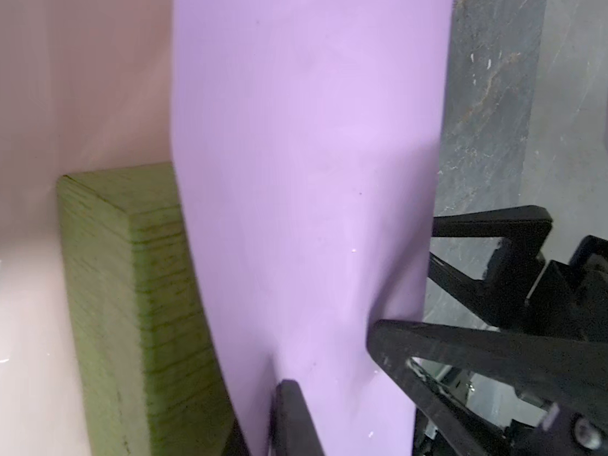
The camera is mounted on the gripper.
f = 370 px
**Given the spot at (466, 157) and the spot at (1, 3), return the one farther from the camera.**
the spot at (466, 157)

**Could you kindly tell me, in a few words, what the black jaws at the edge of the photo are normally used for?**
Grasping and holding objects

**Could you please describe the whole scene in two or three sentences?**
A smooth, pale purple item fills the middle of the view, with black gripper fingers close against it. Behind it to the left is a green block-shaped object with fine lines on its side, next to a pale pinkish surface. A grey, marbled surface is visible on the right.

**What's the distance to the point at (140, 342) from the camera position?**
approx. 3.3 inches

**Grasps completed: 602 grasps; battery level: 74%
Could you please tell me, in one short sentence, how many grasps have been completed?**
602 grasps have been completed.

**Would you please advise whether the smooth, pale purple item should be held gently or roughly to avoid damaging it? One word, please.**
Gently

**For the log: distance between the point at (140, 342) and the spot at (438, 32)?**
approx. 4.7 inches

